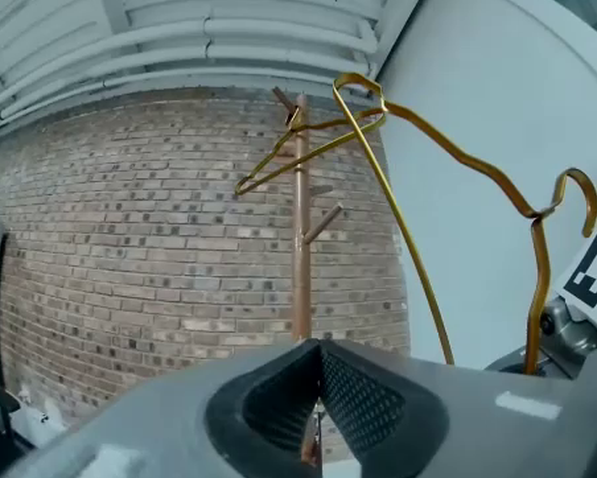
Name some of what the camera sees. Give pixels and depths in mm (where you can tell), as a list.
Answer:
- rack (301, 255): 330 mm
- held hanger (474, 164)

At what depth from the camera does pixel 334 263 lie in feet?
2.878

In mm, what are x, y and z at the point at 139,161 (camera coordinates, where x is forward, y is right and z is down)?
(874, -840, -408)

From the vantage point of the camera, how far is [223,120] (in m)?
1.011

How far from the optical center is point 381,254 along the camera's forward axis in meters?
0.924

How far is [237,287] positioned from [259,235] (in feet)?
0.783

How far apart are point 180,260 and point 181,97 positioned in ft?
3.438

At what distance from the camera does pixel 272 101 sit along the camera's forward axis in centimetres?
110.8

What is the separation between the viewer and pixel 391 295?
34.40 inches

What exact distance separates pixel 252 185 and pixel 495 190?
28.40 inches

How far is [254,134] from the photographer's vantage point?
1.012m

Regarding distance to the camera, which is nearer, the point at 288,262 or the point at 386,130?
the point at 288,262

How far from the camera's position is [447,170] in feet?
2.149

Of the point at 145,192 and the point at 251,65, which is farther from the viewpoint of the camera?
the point at 251,65

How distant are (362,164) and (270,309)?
35.70 inches

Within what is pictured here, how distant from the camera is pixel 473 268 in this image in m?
0.528

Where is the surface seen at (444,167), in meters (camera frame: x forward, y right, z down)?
(0.669, 0.589, -0.302)
